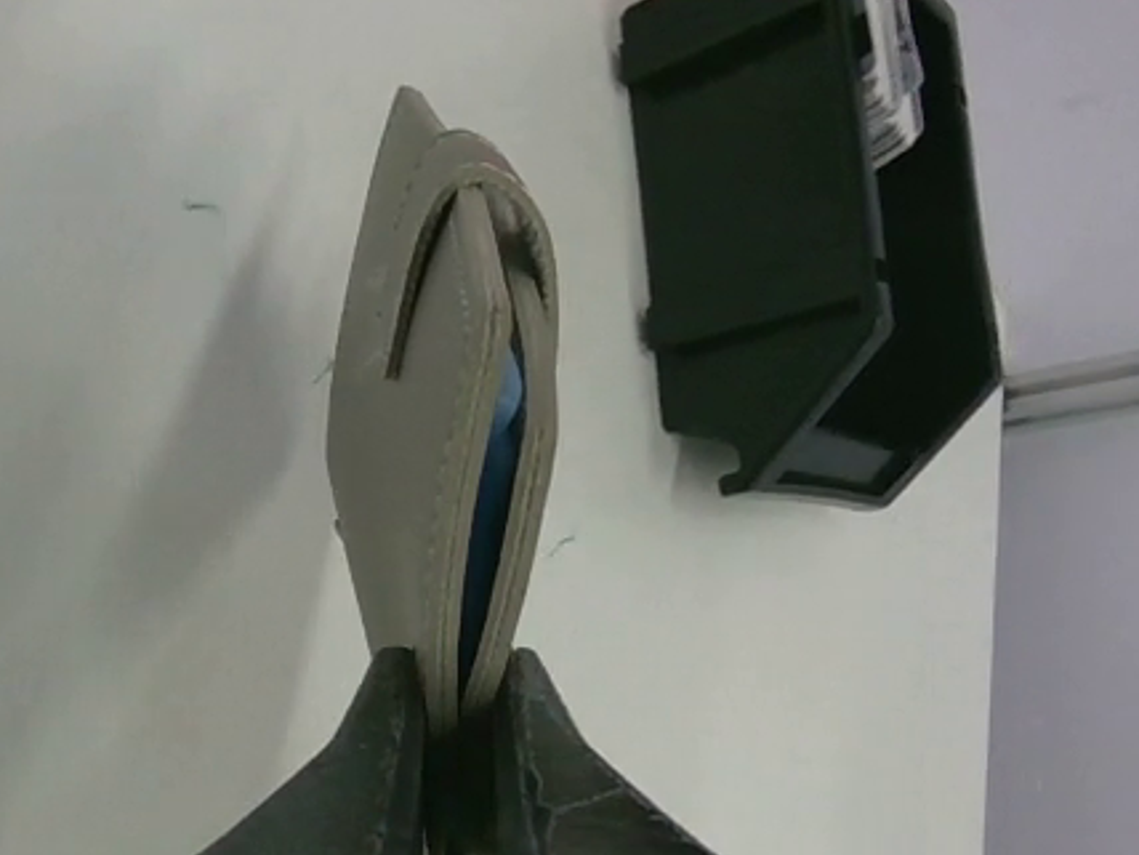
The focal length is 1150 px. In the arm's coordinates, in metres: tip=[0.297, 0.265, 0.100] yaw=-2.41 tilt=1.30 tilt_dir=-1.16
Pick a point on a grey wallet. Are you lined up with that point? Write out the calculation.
Grey wallet: pixel (451, 283)
Spot straight below the gripper: (94, 718)
Offset right in the image: about -0.019 m (measured in the arm's xy plane; from this camera angle, the point appears right of the landing spot)
Offset up in the image: about 0.042 m
Image right, in the arm's axes = (cos(yaw), sin(yaw)) = (cos(-2.41), sin(-2.41)) = (-0.744, -0.668)
Image up, in the arm's axes = (-sin(yaw), cos(yaw)) = (0.668, -0.744)
Move = offset right * image right + offset up * image up = -0.019 * (-0.744, -0.668) + 0.042 * (0.668, -0.744) = (0.042, -0.019) m
Target = tip + move = (0.297, 0.265) + (0.042, -0.019) = (0.339, 0.246) m
Distance to move = sqrt(0.042^2 + (-0.019)^2) = 0.046 m
Lined up (within 0.02 m)? 0.046 >= 0.02, so no
